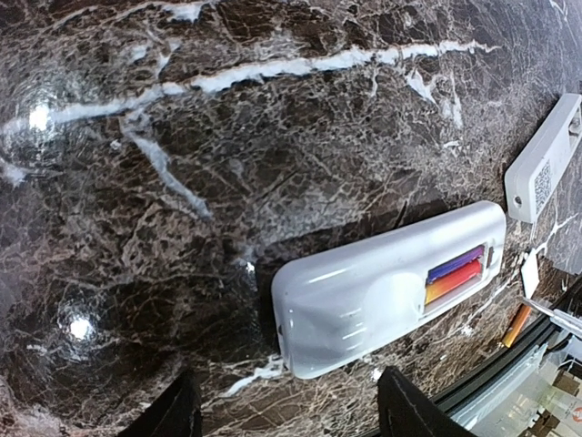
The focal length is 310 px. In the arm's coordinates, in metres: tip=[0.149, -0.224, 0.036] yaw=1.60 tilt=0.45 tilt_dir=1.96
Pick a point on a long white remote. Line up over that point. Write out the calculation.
Long white remote: pixel (532, 177)
Where the gripper would land: (261, 342)
Gap right in the image: about 0.157 m
Gap up in the image: about 0.059 m
Image right, in the arm's axes = (cos(yaw), sin(yaw)) = (cos(1.60), sin(1.60)) = (-0.029, 1.000)
Image up, in the arm's axes = (-sin(yaw), cos(yaw)) = (-1.000, -0.029)
Move = gap right * image right + gap up * image up = 0.157 * (-0.029, 1.000) + 0.059 * (-1.000, -0.029) = (-0.064, 0.155) m
Target = tip + move = (0.149, -0.224) + (-0.064, 0.155) = (0.085, -0.069) m
Distance to move = sqrt((-0.064)^2 + 0.155^2) = 0.168 m
Lined up already (within 0.02 m)? 0.168 >= 0.02, so no
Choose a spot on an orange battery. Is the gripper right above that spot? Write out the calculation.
Orange battery: pixel (524, 311)
Where the gripper would land: (261, 342)
Gap right in the image: about 0.244 m
Gap up in the image: about -0.067 m, ignoring height (the point only appears above the landing spot because of the viewpoint)
Image right, in the arm's axes = (cos(yaw), sin(yaw)) = (cos(1.60), sin(1.60)) = (-0.029, 1.000)
Image up, in the arm's axes = (-sin(yaw), cos(yaw)) = (-1.000, -0.029)
Move = gap right * image right + gap up * image up = 0.244 * (-0.029, 1.000) + (-0.067) * (-1.000, -0.029) = (0.060, 0.246) m
Target = tip + move = (0.149, -0.224) + (0.060, 0.246) = (0.209, 0.022) m
Distance to move = sqrt(0.060^2 + 0.246^2) = 0.253 m
Lined up (within 0.02 m)? 0.253 >= 0.02, so no
